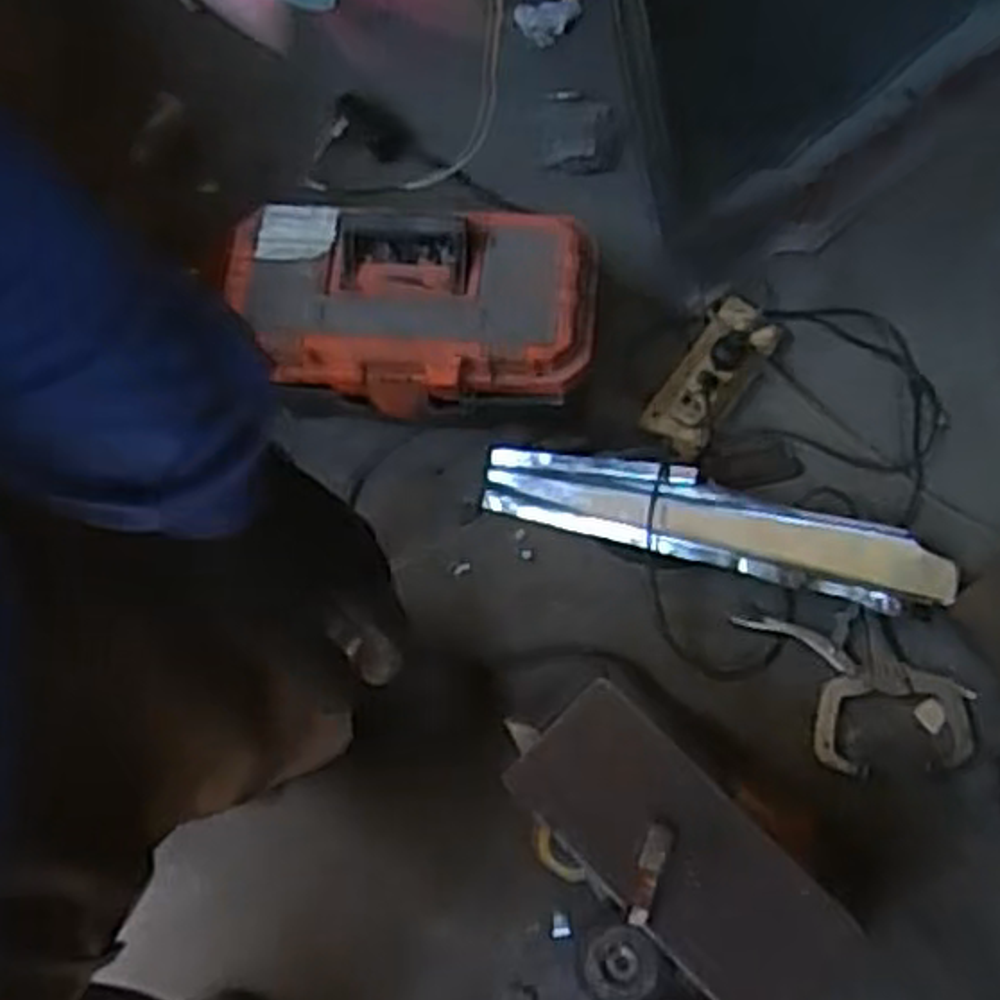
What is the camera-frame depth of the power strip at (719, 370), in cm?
133.8
